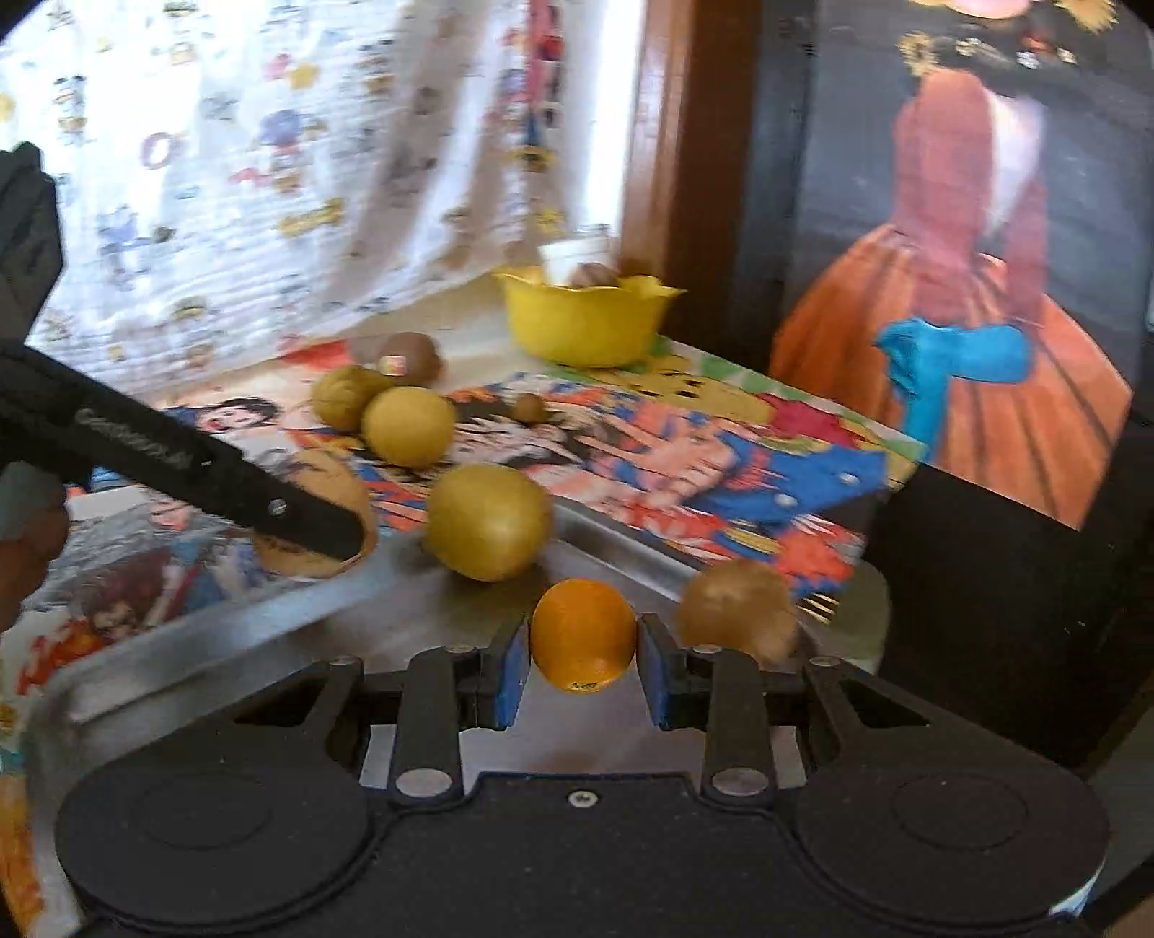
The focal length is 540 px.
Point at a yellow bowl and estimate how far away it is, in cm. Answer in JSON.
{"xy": [595, 327], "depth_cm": 54.0}
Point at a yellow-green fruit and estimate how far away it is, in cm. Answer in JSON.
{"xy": [490, 519], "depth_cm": 23.0}
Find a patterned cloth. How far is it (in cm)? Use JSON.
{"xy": [270, 174], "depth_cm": 35.3}
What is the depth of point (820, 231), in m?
0.70
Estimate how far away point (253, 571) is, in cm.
22.5
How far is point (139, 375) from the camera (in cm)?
33.6
